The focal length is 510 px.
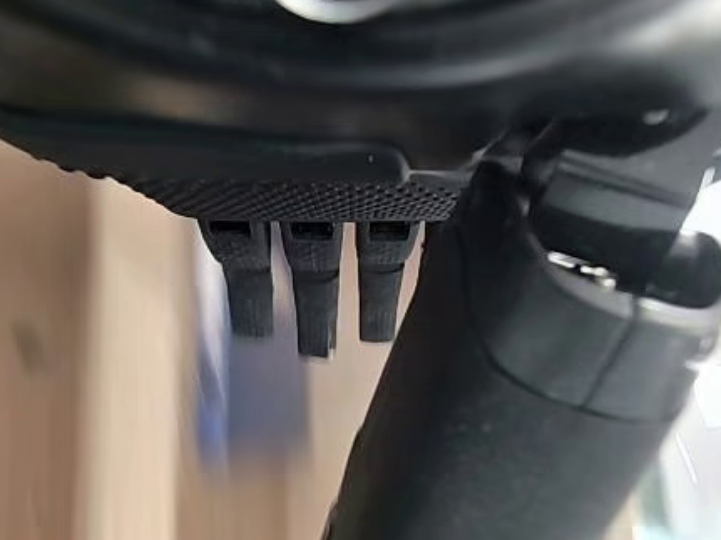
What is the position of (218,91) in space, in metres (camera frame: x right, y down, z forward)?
(-0.016, -0.019, 0.057)

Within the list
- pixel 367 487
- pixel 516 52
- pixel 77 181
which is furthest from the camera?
pixel 77 181

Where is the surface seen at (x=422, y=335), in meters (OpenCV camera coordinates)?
(0.008, 0.009, 0.067)

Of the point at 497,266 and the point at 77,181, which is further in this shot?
the point at 77,181

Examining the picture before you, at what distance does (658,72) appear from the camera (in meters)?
0.055

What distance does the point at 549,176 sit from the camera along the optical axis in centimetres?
5.7

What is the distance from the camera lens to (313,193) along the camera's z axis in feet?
0.253

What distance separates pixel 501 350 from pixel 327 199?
0.121ft

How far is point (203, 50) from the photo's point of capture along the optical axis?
5.5 cm

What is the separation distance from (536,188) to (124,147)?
0.048m

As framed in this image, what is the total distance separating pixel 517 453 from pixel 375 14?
0.053 m

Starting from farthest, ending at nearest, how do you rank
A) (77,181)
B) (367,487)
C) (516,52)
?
(77,181), (367,487), (516,52)

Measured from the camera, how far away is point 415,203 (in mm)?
80

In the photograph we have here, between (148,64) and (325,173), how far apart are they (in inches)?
0.89

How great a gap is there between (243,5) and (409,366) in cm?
4.7

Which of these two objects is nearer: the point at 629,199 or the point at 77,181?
the point at 629,199

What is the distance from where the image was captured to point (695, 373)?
0.061 m

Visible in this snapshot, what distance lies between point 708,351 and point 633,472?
0.019 meters

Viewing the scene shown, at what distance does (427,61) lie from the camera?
5.4cm

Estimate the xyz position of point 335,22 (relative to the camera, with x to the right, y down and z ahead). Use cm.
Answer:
(-0.3, -2.5, 5.3)

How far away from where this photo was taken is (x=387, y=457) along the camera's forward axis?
0.238 feet

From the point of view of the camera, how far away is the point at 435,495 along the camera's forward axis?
68 millimetres
